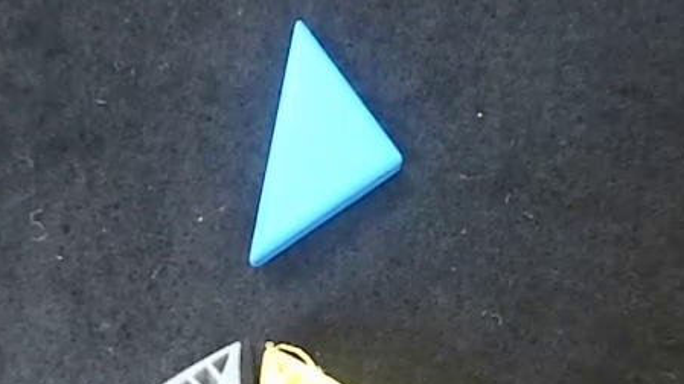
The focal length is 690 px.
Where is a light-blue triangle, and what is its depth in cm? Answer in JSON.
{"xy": [317, 148], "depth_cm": 12.6}
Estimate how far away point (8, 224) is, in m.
0.139
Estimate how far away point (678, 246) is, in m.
0.128
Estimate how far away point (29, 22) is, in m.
0.142
